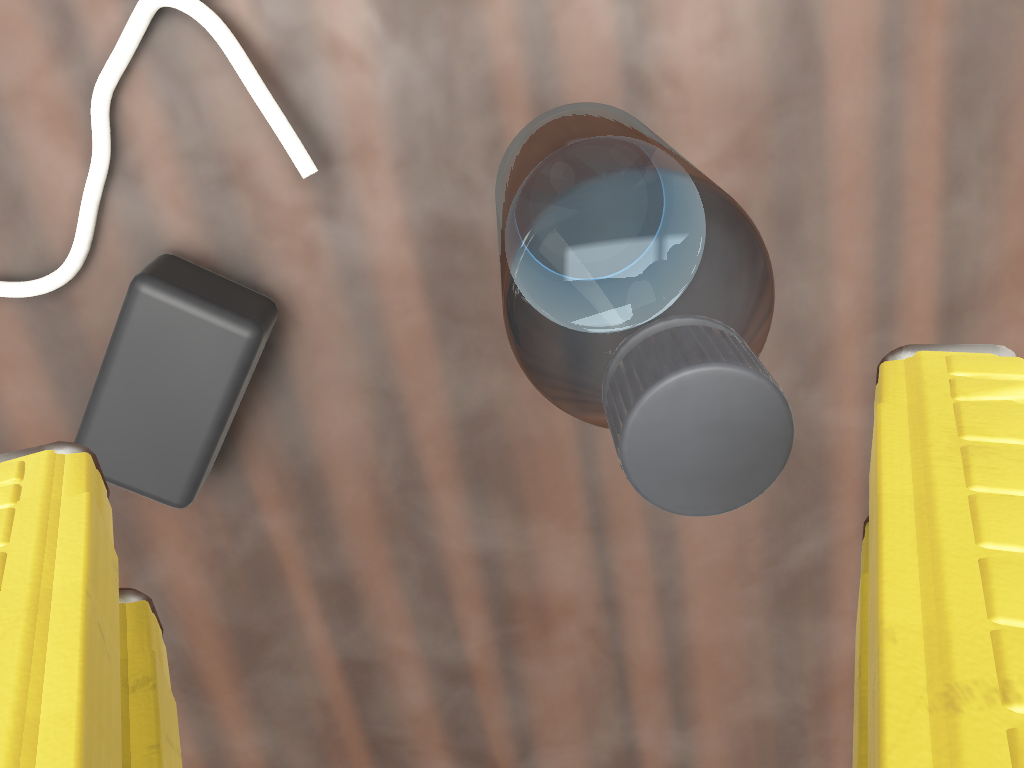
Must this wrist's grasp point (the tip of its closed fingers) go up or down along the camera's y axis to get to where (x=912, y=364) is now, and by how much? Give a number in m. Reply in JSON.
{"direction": "up", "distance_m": 0.023}

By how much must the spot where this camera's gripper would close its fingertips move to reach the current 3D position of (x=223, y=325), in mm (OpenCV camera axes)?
(-101, -41, 163)

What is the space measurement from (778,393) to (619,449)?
0.028 m

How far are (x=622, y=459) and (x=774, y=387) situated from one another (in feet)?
0.091

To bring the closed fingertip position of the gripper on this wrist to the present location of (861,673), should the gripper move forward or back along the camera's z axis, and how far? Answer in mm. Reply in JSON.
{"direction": "back", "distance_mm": 30}

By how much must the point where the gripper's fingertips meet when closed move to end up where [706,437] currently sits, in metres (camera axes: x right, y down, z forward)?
(0.035, -0.011, -0.002)

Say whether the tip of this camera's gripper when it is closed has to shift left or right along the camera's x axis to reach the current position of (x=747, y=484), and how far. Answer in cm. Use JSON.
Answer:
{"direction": "right", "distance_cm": 4.3}

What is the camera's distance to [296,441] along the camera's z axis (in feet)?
1.206

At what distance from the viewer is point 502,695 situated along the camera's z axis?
432 millimetres

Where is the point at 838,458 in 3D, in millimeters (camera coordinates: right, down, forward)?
(145, 33, 380)

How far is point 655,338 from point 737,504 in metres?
0.032

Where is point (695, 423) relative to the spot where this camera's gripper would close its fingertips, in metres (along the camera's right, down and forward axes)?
(0.033, -0.014, -0.004)

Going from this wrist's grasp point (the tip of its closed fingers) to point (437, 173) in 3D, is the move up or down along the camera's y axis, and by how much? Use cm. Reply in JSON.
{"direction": "up", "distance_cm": 10.0}

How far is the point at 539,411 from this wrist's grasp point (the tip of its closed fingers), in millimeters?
221

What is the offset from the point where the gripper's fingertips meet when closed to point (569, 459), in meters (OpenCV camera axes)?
(0.028, 0.013, 0.230)

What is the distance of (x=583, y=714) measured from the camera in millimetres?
439

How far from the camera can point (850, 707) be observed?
1.454ft

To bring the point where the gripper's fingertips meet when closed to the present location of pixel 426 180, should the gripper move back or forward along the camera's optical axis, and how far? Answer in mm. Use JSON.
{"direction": "forward", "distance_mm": 178}

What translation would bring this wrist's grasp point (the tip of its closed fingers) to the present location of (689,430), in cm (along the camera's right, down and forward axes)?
(3.2, -1.3, -0.3)

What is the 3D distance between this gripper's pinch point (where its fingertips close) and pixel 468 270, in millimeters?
204
